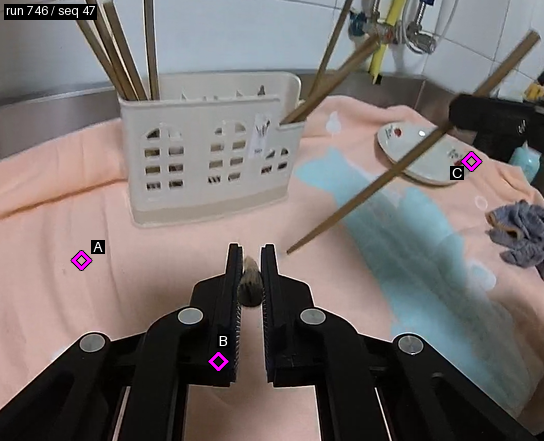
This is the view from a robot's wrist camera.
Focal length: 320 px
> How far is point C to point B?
Roughly 58.8 centimeters
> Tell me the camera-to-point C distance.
Roughly 49.7 centimeters
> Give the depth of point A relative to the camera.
Roughly 26.5 centimeters
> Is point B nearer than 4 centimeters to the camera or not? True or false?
False
